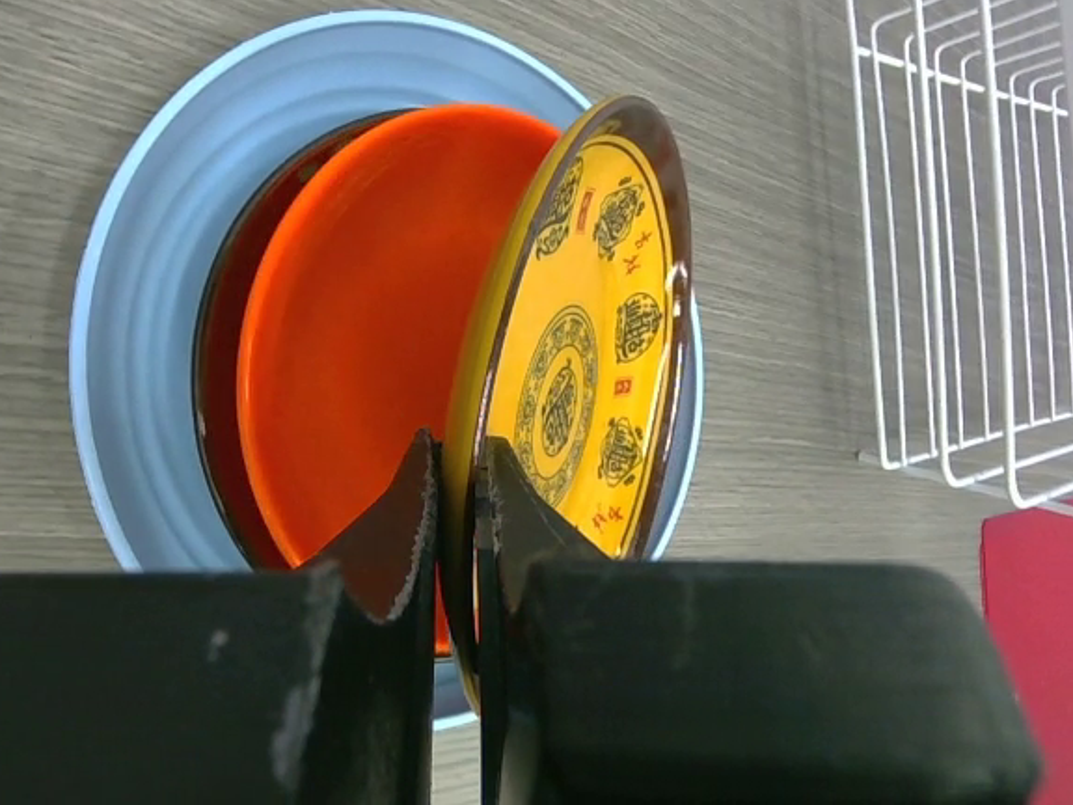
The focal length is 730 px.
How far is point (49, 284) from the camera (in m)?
0.178
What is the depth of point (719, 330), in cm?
31.0
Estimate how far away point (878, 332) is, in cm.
37.5
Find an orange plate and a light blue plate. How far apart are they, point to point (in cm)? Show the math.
Orange plate: at (377, 259), depth ≈ 20.3 cm
Light blue plate: at (319, 73), depth ≈ 19.7 cm
Difference across the image ≈ 5.2 cm
Depth difference = 20.3 - 19.7 = 0.6 cm
Total distance = sqrt(difference across the image^2 + depth difference^2) = sqrt(5.2^2 + 0.6^2) = 5.2 cm
